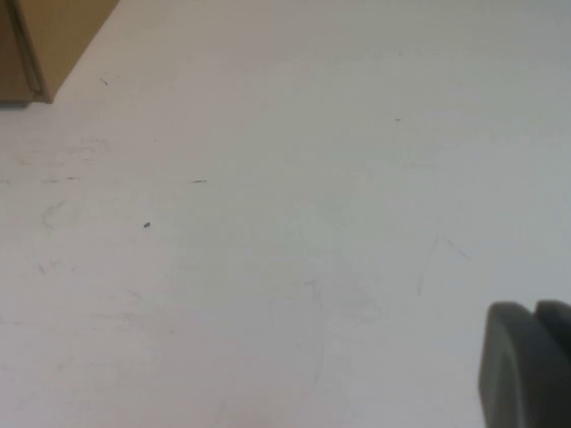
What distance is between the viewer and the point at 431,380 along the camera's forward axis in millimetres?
264

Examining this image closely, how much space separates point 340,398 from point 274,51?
1.161 feet

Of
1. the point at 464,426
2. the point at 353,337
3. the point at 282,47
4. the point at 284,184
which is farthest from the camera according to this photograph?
the point at 282,47

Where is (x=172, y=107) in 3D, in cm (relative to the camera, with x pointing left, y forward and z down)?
(8.3, 46.2, -7.9)

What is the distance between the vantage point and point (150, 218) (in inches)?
14.15

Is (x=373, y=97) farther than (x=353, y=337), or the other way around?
(x=373, y=97)

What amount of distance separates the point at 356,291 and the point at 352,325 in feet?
0.073

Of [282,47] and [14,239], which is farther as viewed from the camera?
[282,47]

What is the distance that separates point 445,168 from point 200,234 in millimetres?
160

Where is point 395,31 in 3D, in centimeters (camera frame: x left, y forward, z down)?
(-9.8, 56.0, -16.4)

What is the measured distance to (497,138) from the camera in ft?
1.364

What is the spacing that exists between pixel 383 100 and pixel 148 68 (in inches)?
7.72

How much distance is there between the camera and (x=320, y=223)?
1.150 feet

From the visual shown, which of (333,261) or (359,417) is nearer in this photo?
(359,417)

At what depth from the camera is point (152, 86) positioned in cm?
48.9

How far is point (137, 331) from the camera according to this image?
29.1cm

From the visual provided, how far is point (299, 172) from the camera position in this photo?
1.285 ft

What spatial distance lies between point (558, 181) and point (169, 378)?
0.257 m

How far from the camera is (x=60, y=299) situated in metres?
0.310

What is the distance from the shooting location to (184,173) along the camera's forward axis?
0.395 meters

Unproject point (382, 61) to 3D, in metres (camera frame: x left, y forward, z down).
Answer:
(-0.080, 0.513, -0.126)

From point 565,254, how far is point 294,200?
0.152 meters

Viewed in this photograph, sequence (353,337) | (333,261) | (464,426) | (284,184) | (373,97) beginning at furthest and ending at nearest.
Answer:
(373,97)
(284,184)
(333,261)
(353,337)
(464,426)
